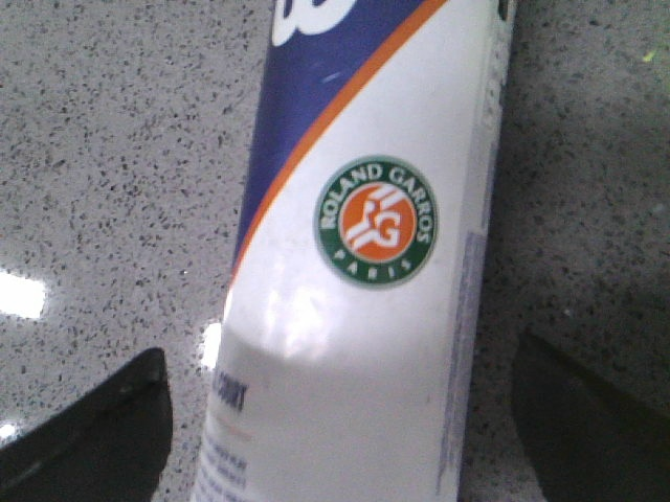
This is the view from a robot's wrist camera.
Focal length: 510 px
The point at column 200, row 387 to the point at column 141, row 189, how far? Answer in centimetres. Roughly 7.9 centimetres.
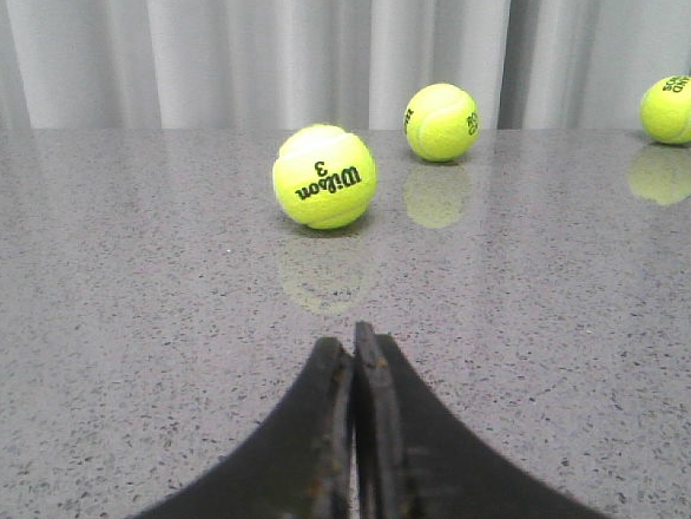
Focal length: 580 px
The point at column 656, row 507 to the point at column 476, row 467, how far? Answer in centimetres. Roughly 15.3 centimetres.
